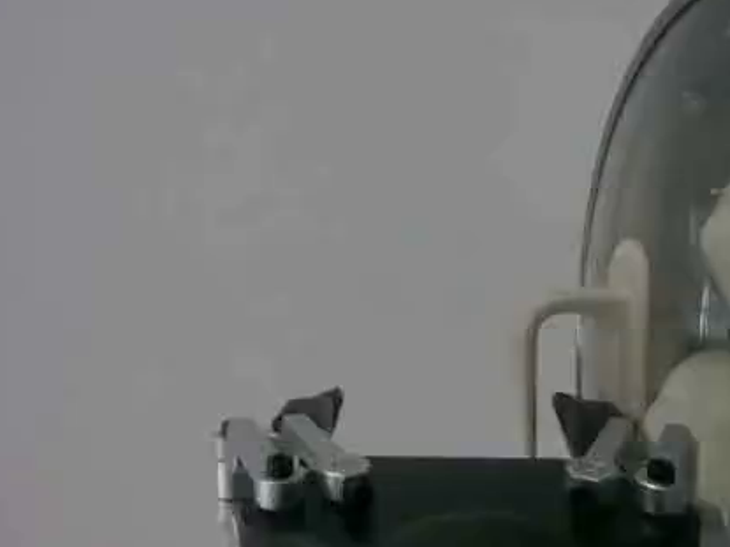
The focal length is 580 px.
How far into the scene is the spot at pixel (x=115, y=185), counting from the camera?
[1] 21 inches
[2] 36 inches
1

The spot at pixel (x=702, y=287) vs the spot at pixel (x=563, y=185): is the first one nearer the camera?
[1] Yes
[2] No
1

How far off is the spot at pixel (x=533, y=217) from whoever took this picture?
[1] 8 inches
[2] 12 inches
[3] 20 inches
3

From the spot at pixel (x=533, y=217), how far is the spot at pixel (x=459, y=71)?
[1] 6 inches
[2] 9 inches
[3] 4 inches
1

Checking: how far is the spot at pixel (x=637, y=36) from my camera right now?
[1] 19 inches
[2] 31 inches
1

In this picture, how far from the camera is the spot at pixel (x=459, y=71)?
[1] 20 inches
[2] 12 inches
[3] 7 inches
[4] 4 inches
1

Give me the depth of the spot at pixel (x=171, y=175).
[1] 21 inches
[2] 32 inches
1

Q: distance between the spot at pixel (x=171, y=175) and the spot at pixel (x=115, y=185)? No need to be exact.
2 inches.

